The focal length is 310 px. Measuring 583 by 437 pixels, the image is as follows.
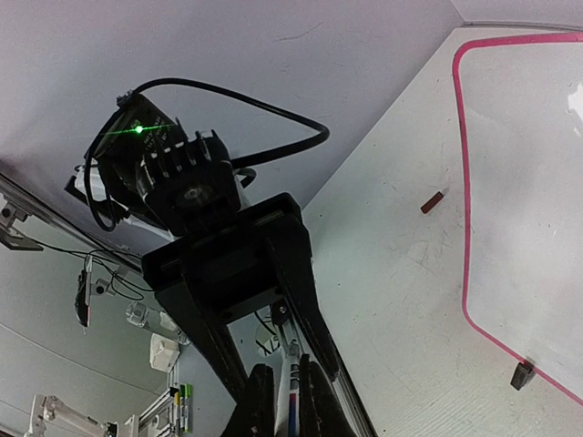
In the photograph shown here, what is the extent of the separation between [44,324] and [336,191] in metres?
1.543

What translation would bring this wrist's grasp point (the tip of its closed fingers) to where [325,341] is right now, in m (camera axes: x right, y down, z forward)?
(0.018, 0.009, 0.051)

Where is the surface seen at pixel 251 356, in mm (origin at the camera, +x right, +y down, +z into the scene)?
(-68, 282, 604)

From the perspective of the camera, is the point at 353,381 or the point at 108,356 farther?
the point at 108,356

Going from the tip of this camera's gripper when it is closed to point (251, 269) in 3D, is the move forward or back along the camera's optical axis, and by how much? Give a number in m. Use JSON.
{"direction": "forward", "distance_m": 0.091}

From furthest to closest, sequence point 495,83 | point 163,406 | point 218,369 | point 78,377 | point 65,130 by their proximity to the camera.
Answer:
point 78,377 → point 163,406 → point 65,130 → point 495,83 → point 218,369

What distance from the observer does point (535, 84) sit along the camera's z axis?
0.469ft

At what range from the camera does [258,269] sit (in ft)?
0.609

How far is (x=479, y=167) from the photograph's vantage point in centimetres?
21.9

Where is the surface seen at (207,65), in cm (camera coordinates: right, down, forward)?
(-16.3, -32.6, 59.4)

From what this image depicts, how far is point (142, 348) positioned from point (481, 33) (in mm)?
1840

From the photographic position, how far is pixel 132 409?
153.3cm

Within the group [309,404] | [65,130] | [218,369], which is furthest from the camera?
[65,130]

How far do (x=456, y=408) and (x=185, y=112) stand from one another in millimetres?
698

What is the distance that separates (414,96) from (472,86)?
501 millimetres

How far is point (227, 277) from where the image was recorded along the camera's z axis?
179 millimetres

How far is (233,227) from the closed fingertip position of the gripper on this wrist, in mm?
101

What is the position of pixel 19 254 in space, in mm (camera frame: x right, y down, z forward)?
(-1189, 156, 1053)

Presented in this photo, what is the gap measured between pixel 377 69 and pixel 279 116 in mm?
271

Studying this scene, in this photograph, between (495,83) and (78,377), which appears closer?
(495,83)

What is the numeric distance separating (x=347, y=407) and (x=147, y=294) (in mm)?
649

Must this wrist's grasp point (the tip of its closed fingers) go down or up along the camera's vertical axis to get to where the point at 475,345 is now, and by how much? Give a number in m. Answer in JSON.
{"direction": "down", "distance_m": 0.093}

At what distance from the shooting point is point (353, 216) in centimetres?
60.2

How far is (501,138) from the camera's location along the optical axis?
188mm

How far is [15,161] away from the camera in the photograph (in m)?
0.560

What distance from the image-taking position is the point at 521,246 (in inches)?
7.93

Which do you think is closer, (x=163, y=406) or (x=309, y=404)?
(x=309, y=404)
